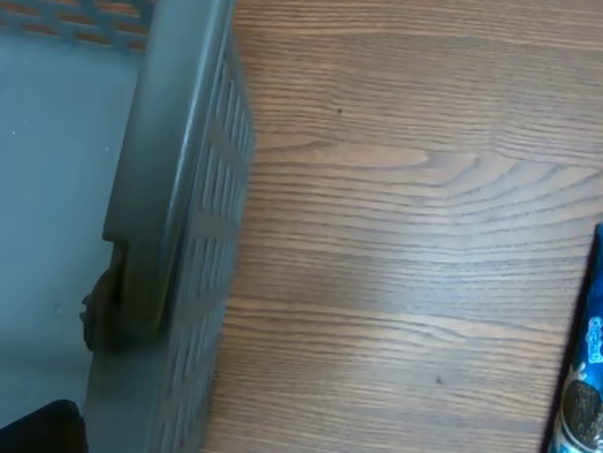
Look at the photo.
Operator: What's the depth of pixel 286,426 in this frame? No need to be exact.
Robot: around 383 millimetres
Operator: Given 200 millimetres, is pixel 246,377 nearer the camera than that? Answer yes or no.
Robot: no
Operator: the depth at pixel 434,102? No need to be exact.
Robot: around 389 millimetres
